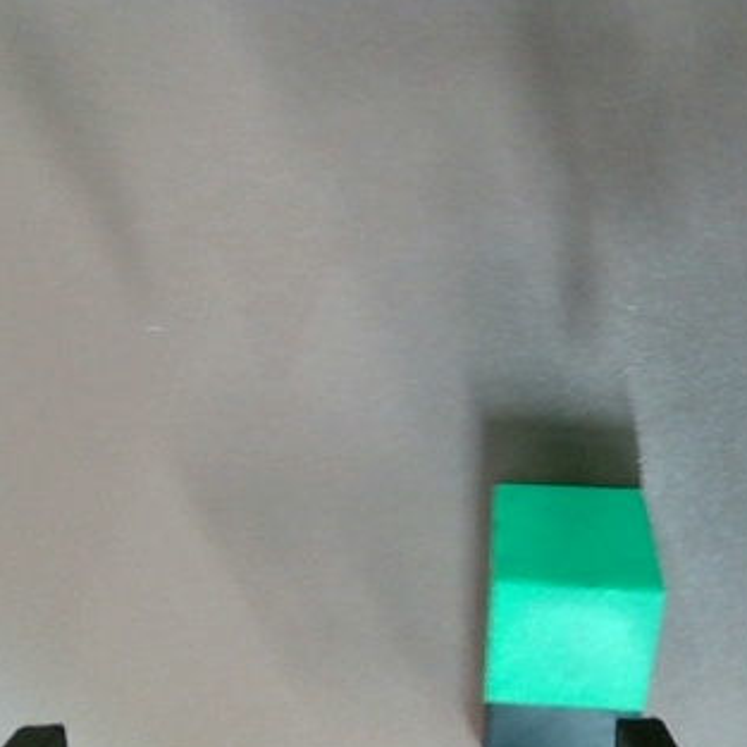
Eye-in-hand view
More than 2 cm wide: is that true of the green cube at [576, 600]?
yes
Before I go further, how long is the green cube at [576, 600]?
4.7 cm
